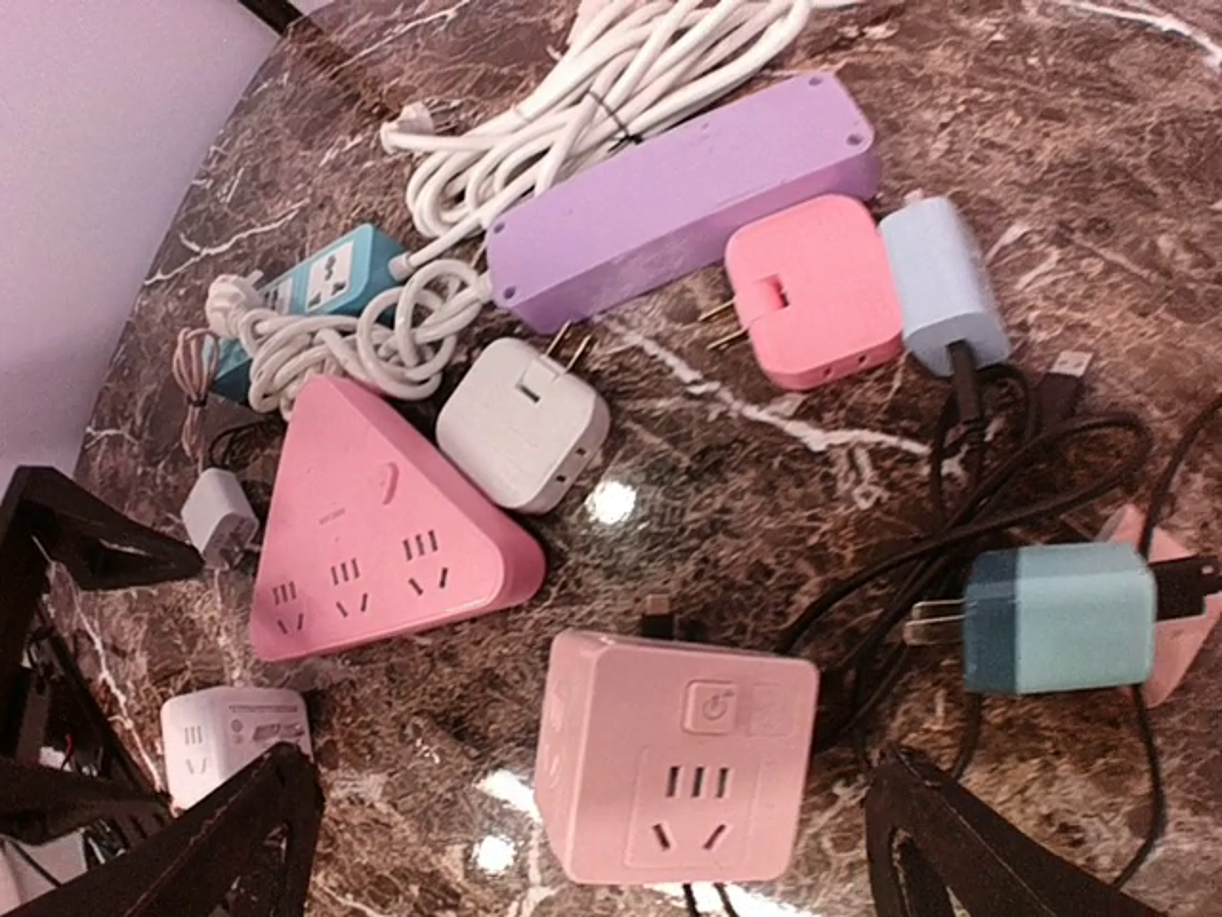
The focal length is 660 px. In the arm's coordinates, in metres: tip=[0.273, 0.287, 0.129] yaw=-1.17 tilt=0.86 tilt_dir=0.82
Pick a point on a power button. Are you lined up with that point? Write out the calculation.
Power button: pixel (711, 705)
Going straight down, the gripper lands at: (695, 751)
Gap right in the picture ≈ 0.003 m
Gap up in the picture ≈ 0.011 m
Picture right, in the arm's axes = (cos(yaw), sin(yaw)) = (cos(-1.17), sin(-1.17)) = (0.390, -0.921)
Picture up, in the arm's axes = (-sin(yaw), cos(yaw)) = (0.921, 0.390)
Move = gap right × picture right + gap up × picture up = 0.003 × (0.390, -0.921) + 0.011 × (0.921, 0.390) = (0.011, 0.002) m
Target = tip + move = (0.273, 0.287) + (0.011, 0.002) = (0.284, 0.289) m
Distance to move = √(0.011² + 0.002²) = 0.011 m
Lined up (within 0.02 m)? 0.011 < 0.02, so yes
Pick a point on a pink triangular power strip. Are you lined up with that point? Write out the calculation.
Pink triangular power strip: pixel (384, 545)
Going straight down, the gripper lands at: (695, 751)
Gap right in the picture ≈ -0.130 m
Gap up in the picture ≈ 0.064 m
Picture right, in the arm's axes = (cos(yaw), sin(yaw)) = (cos(-1.17), sin(-1.17)) = (0.390, -0.921)
Picture up, in the arm's axes = (-sin(yaw), cos(yaw)) = (0.921, 0.390)
Move = gap right × picture right + gap up × picture up = -0.130 × (0.390, -0.921) + 0.064 × (0.921, 0.390) = (0.008, 0.145) m
Target = tip + move = (0.273, 0.287) + (0.008, 0.145) = (0.281, 0.432) m
Distance to move = √(0.008² + 0.145²) = 0.145 m
Lined up (within 0.02 m)? 0.145 ≥ 0.02, so no
